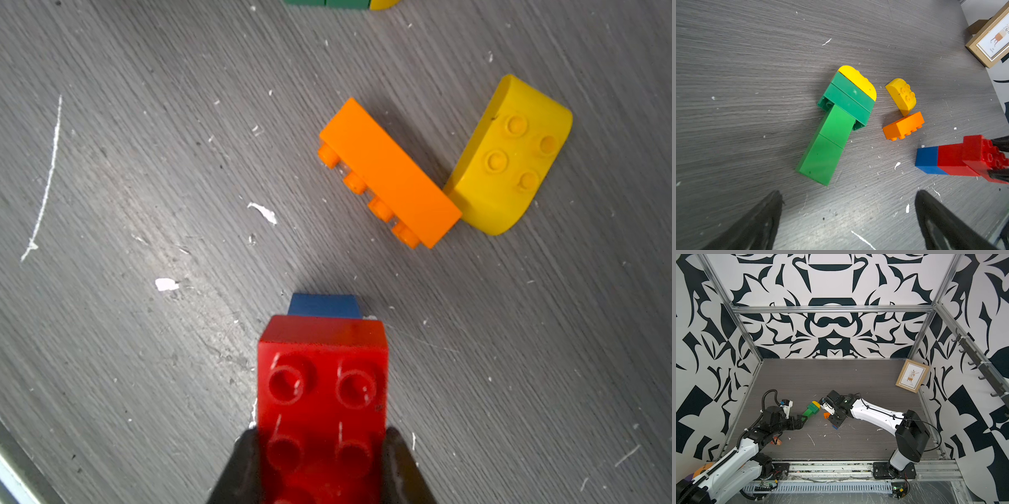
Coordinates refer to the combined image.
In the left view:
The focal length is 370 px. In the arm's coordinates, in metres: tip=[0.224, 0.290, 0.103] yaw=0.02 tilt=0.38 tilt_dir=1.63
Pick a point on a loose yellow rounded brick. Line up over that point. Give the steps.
Loose yellow rounded brick: at (510, 157)
Going straight down, the gripper lands at: (327, 446)
Error right in the image ≈ 0.076 m
Error up in the image ≈ 0.078 m
Image right, in the arm's axes = (cos(yaw), sin(yaw)) = (cos(0.02), sin(0.02)) = (1.000, 0.020)
Image up, in the arm's axes = (-sin(yaw), cos(yaw)) = (-0.020, 1.000)
Move = error right * image right + error up * image up = 0.076 * (1.000, 0.020) + 0.078 * (-0.020, 1.000) = (0.074, 0.080) m
New position = tip + move = (0.224, 0.290) + (0.074, 0.080) = (0.298, 0.370) m
Distance to move = sqrt(0.074^2 + 0.080^2) = 0.109 m
Lined up already (within 0.02 m)? 0.109 >= 0.02, so no
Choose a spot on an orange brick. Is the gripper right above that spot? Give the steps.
Orange brick: at (387, 170)
Going straight down, the gripper lands at: (327, 446)
Error right in the image ≈ 0.021 m
Error up in the image ≈ 0.071 m
Image right, in the arm's axes = (cos(yaw), sin(yaw)) = (cos(0.02), sin(0.02)) = (1.000, 0.020)
Image up, in the arm's axes = (-sin(yaw), cos(yaw)) = (-0.020, 1.000)
Move = error right * image right + error up * image up = 0.021 * (1.000, 0.020) + 0.071 * (-0.020, 1.000) = (0.020, 0.071) m
New position = tip + move = (0.224, 0.290) + (0.020, 0.071) = (0.244, 0.361) m
Distance to move = sqrt(0.020^2 + 0.071^2) = 0.074 m
Lined up (within 0.02 m)? 0.074 >= 0.02, so no
